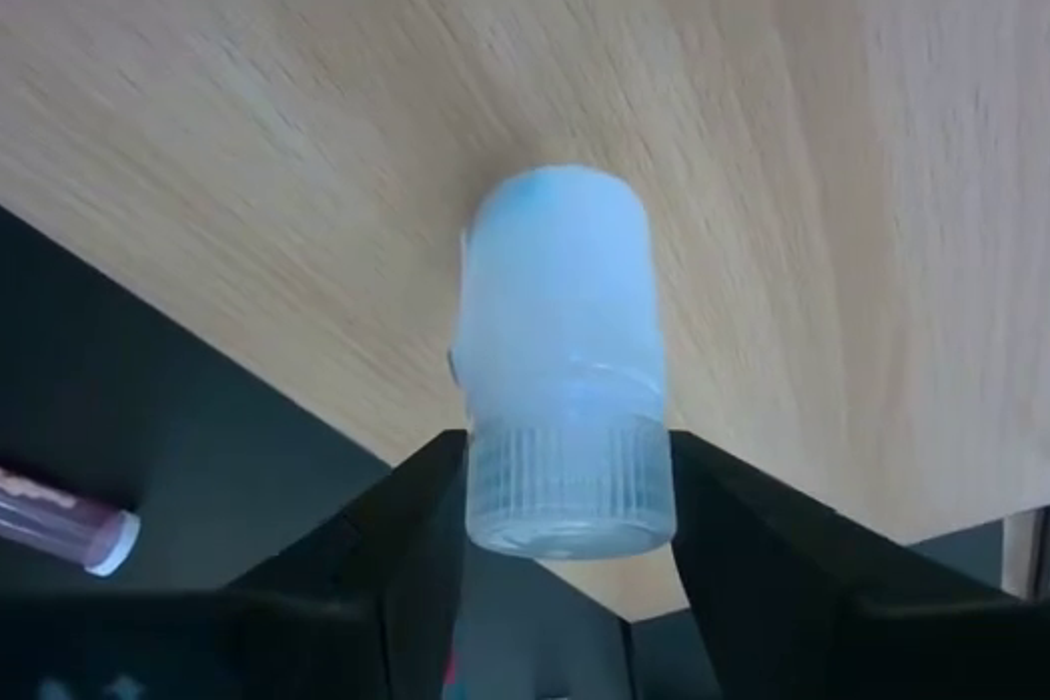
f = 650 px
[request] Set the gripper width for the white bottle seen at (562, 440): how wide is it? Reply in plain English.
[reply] Width-wise, the white bottle seen at (562, 440) comes in at 3.4 cm.
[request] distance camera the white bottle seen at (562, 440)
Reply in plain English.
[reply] The distance between the lens and the white bottle seen at (562, 440) is 9.2 cm.
